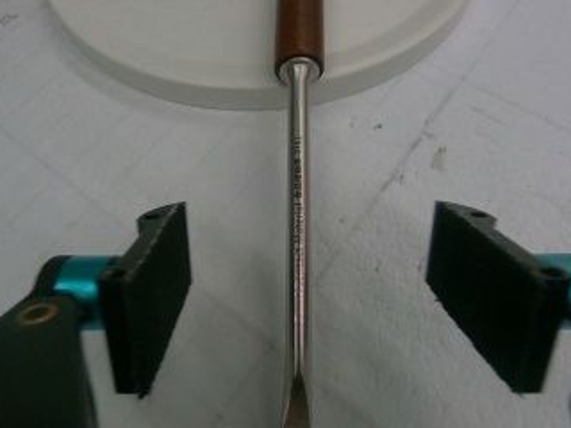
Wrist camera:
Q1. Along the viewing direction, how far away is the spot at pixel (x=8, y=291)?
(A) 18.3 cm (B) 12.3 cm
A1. (B)

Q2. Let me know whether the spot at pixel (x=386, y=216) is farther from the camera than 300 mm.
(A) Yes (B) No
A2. (B)

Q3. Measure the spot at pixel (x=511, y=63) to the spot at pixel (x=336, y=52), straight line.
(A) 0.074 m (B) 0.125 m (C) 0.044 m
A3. (A)

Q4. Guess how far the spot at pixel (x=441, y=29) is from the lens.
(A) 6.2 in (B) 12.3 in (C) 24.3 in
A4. (A)

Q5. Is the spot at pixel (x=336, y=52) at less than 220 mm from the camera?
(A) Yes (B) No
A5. (A)

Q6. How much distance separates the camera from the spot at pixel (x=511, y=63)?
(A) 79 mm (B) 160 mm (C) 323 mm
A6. (B)

